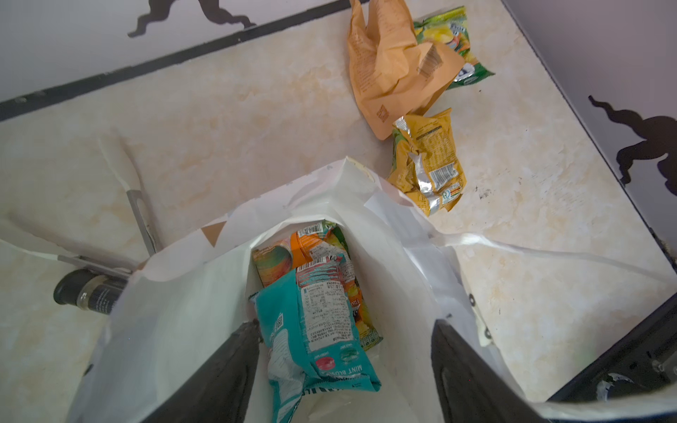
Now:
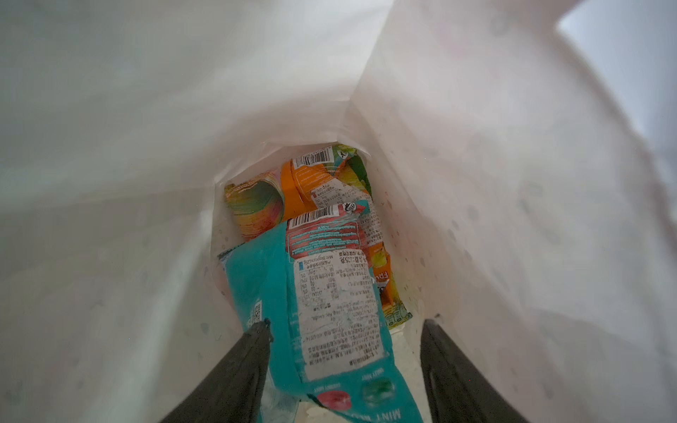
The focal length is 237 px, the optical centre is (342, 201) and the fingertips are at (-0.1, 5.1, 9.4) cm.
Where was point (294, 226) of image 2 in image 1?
[300, 270]
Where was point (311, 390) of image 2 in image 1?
[312, 358]
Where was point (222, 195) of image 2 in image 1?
[251, 257]
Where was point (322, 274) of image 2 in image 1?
[317, 294]
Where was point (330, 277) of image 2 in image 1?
[322, 296]
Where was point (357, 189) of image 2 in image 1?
[338, 247]
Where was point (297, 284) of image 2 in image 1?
[303, 301]
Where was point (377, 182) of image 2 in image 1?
[350, 243]
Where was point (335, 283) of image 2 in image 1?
[324, 299]
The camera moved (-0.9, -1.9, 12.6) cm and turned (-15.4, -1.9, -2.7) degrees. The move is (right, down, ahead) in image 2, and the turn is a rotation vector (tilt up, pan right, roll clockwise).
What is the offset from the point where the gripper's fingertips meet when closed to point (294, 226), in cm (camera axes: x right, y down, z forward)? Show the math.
Same point in image 1: (300, 270)
Lens distortion: small, but non-square pixels can throw off triangulation
Estimated depth ≈ 16.0 cm
Right of the camera = (x − centre x) × depth / focal length = (294 − 342) × 16.0 / 237 = -3.2 cm
Down from the camera = (y − centre y) × depth / focal length = (226 − 201) × 16.0 / 237 = 1.7 cm
From the fingertips = (right, down, depth) − fingertips = (-3.2, 1.7, 16.0) − (-0.1, 5.1, 9.4) = (-3.1, -3.4, 6.6) cm
Between the fingers? no
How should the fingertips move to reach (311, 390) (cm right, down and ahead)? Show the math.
Same point in image 1: (312, 358)
Lens distortion: small
With the camera's turn undone = (312, 358) rotated by (15.4, 1.9, 2.7) degrees = (318, 277)
Parallax in y = 277 − 390 = -113 px
Pixels from centre = 277 − 201 = 76 px
Depth = (focal length × move down − pixels from centre × move ahead) / parallax = (237 × (-1.9) − 76 × 12.6) / (-113) = (-450.3 − 957.6) / (-113) = -1407.9 / (-113) = 12.5 cm
Right of the camera ≈ -1.6 cm
Down from the camera ≈ 9.4 cm
From the fingertips = (right, down, depth) − fingertips = (-1.6, 9.4, 12.5) − (-0.1, 5.1, 9.4) = (-1.5, 4.3, 3.1) cm
Between the fingers? no
